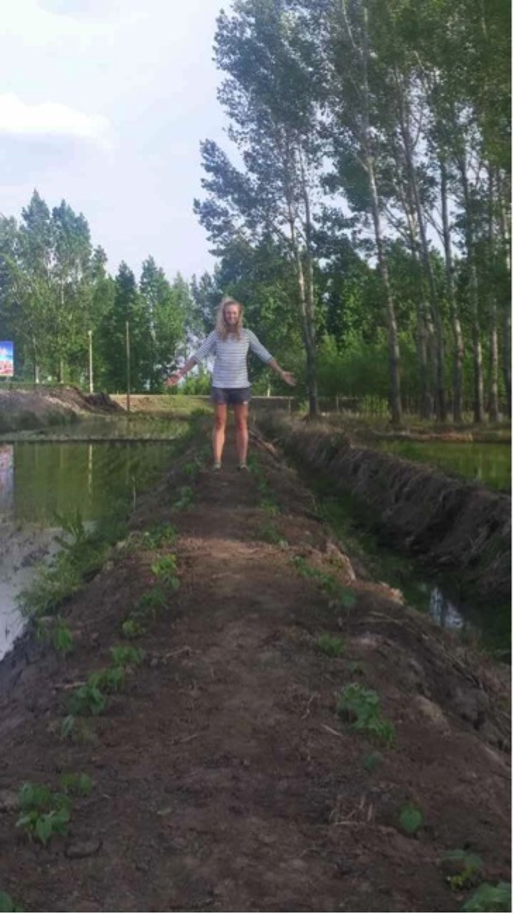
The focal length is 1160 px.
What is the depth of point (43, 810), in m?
3.56
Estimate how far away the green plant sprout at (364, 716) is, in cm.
451.6
